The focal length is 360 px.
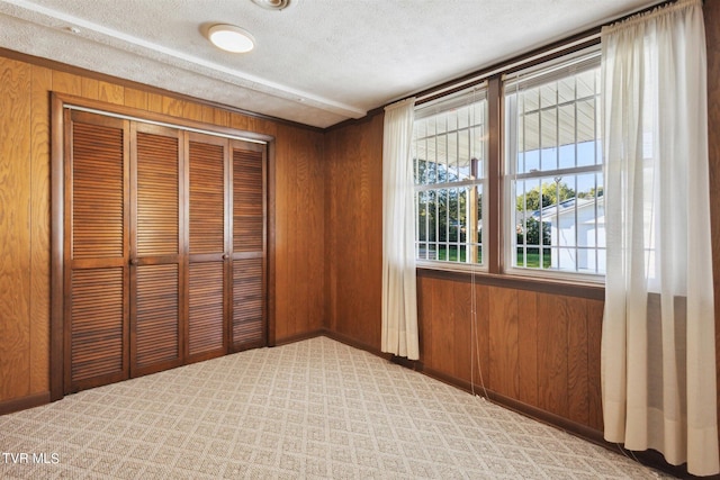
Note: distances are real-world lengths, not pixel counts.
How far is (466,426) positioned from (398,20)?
261cm

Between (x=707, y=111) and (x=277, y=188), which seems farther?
(x=277, y=188)

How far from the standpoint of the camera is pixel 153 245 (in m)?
3.18

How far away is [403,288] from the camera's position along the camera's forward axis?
3.32 m

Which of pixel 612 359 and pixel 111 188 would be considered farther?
pixel 111 188

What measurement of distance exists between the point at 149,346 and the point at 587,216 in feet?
11.9

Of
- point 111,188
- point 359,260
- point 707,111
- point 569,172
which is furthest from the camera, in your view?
point 359,260

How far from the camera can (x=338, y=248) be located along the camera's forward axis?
14.0 feet

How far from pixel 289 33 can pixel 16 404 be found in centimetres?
318

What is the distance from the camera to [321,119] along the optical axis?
4.04 meters

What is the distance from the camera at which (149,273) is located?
3.15m

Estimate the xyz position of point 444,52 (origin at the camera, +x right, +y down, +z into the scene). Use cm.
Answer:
(61, -134, 255)

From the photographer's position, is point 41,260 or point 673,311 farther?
point 41,260

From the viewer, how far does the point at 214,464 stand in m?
1.97

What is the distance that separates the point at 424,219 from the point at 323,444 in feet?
6.75

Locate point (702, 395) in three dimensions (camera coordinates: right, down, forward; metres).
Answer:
(1.68, 0.76, 1.76)

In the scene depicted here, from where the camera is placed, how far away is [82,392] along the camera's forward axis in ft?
9.18

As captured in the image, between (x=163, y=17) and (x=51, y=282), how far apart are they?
2.07 metres

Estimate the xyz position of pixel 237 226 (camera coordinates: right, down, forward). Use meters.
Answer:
(-1.27, -0.14, 3.73)

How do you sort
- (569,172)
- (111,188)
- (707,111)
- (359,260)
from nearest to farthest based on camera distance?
(707,111) < (569,172) < (111,188) < (359,260)

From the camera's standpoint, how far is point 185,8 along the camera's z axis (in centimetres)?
205

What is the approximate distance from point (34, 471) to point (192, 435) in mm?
762

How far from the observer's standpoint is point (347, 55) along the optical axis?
2596 mm
